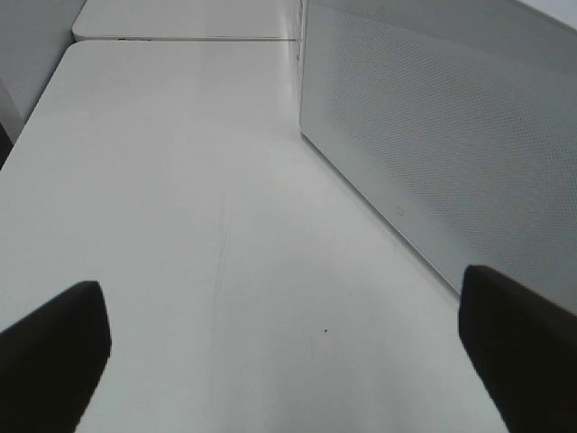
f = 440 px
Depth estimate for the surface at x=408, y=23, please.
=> It's roughly 334 millimeters from the lens.
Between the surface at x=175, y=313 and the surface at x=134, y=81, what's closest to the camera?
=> That's the surface at x=175, y=313.
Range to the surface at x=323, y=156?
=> That's 535 millimeters.
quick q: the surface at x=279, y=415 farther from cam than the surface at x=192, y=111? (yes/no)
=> no
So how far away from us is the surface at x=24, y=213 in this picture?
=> Approximately 467 millimeters.
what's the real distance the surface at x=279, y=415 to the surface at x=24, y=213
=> Approximately 331 millimeters.
